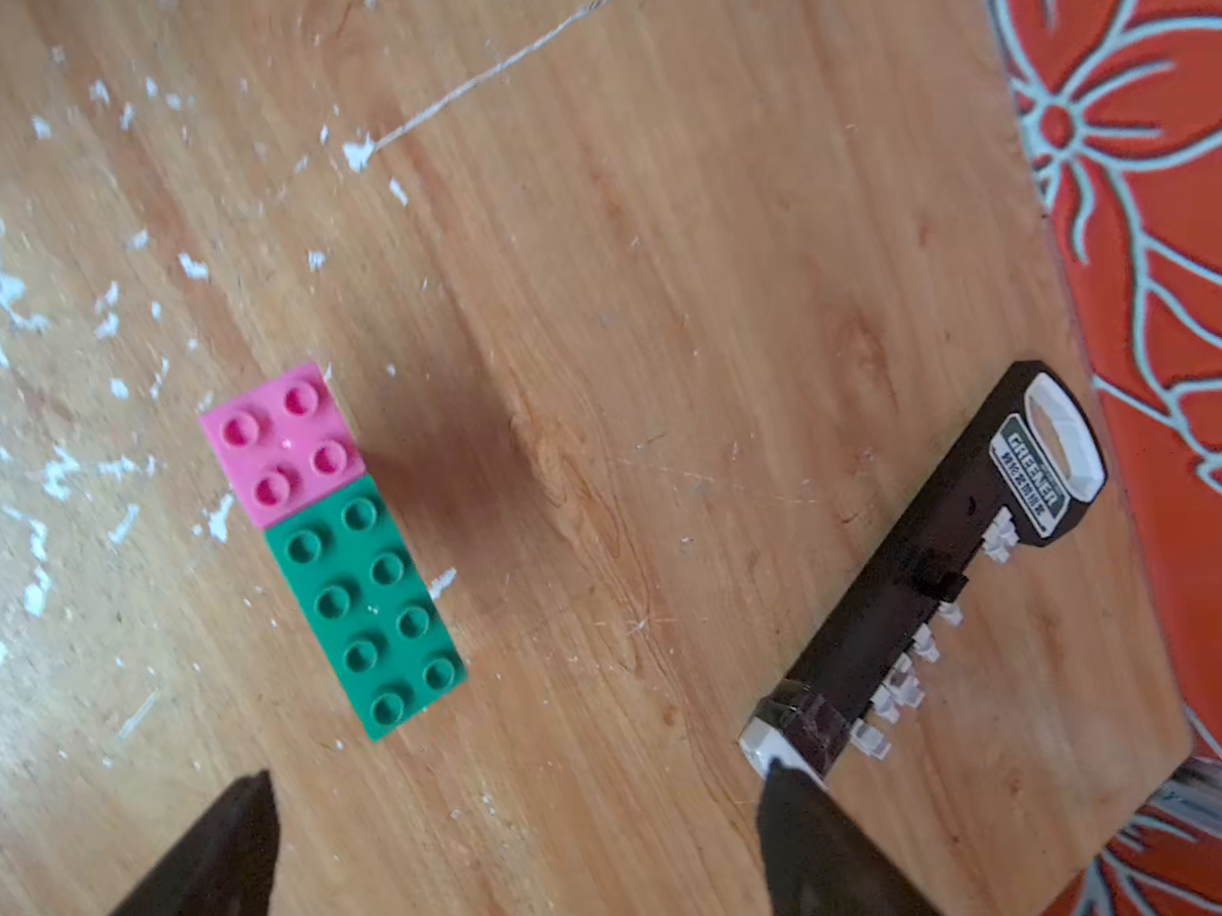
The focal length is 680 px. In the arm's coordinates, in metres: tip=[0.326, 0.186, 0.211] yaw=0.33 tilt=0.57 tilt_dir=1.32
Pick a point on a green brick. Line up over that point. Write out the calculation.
Green brick: pixel (342, 554)
Going straight down, the gripper lands at: (407, 620)
Offset right in the image ≈ -0.017 m
Offset up in the image ≈ 0.018 m
Image right, in the arm's axes = (cos(yaw), sin(yaw)) = (cos(0.33), sin(0.33)) = (0.946, 0.324)
Image up, in the arm's axes = (-sin(yaw), cos(yaw)) = (-0.324, 0.946)
Move = offset right × image right + offset up × image up = -0.017 × (0.946, 0.324) + 0.018 × (-0.324, 0.946) = (-0.022, 0.012) m
Target = tip + move = (0.326, 0.186) + (-0.022, 0.012) = (0.304, 0.198) m
Length of the move = √((-0.022)² + 0.012²) = 0.025 m
Lined up already (within 0.02 m)? 0.025 ≥ 0.02, so no
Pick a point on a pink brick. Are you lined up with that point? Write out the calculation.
Pink brick: pixel (282, 436)
Going straight down, the gripper lands at: (407, 620)
Offset right in the image ≈ -0.032 m
Offset up in the image ≈ 0.048 m
Image right, in the arm's axes = (cos(yaw), sin(yaw)) = (cos(0.33), sin(0.33)) = (0.946, 0.324)
Image up, in the arm's axes = (-sin(yaw), cos(yaw)) = (-0.324, 0.946)
Move = offset right × image right + offset up × image up = -0.032 × (0.946, 0.324) + 0.048 × (-0.324, 0.946) = (-0.046, 0.035) m
Target = tip + move = (0.326, 0.186) + (-0.046, 0.035) = (0.280, 0.221) m
Length of the move = √((-0.046)² + 0.035²) = 0.058 m
Lined up (within 0.02 m)? 0.058 ≥ 0.02, so no
